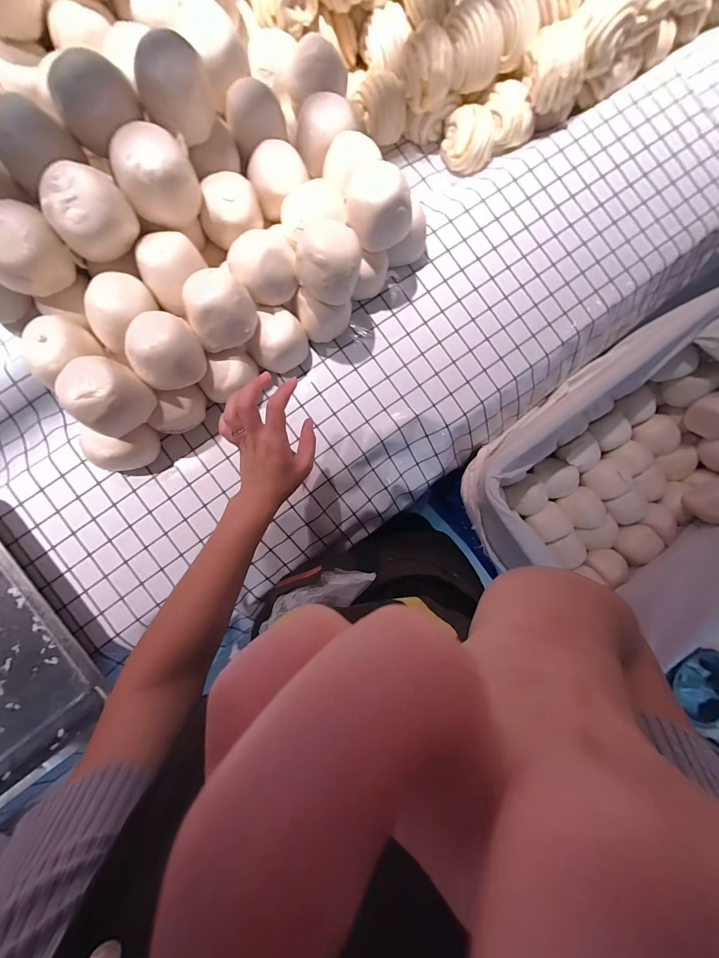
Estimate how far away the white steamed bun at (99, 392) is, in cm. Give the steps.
Edges: (64, 367), (146, 423)
True size ≈ 12.4 cm
Size in pixels = sqrt((146 - 64)^2 + (423 - 367)^2) = 99 px
Focal length ≈ 340 px
Depth = focal length * true size / size in pixels = 340 * 12.4 / 99 = 42.6 cm
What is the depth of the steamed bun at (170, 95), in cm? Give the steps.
Edges: (151, 29), (195, 146)
True size ≈ 14.9 cm
Size in pixels = sqrt((195 - 151)^2 + (146 - 29)^2) = 125 px
Depth = focal length * true size / size in pixels = 340 * 14.9 / 125 = 40.5 cm
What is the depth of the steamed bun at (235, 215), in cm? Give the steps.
Edges: (226, 171), (226, 251)
True size ≈ 11.2 cm
Size in pixels = 251 - 171 = 80 px
Depth = focal length * true size / size in pixels = 340 * 11.2 / 80 = 47.6 cm
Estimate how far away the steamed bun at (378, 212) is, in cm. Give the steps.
Edges: (379, 160), (379, 253)
True size ≈ 12.2 cm
Size in pixels = 253 - 160 = 93 px
Depth = focal length * true size / size in pixels = 340 * 12.2 / 93 = 44.6 cm
